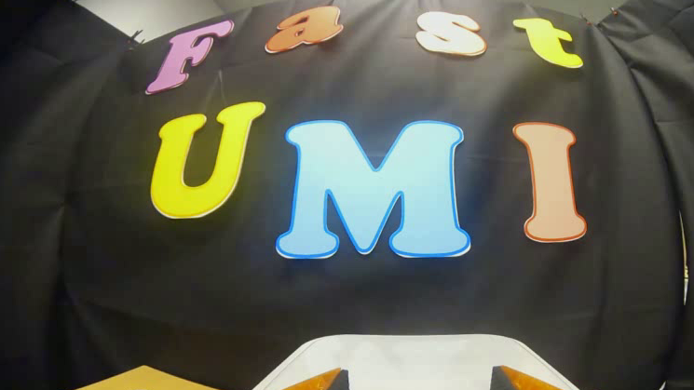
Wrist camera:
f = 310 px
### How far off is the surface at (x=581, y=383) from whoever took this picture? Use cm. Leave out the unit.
35.4

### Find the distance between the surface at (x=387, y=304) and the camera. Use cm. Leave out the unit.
47.3

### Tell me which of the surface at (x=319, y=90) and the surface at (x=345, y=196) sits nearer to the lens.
surface at (x=345, y=196)

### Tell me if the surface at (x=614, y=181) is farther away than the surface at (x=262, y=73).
no

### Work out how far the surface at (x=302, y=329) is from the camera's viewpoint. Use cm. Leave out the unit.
48.4

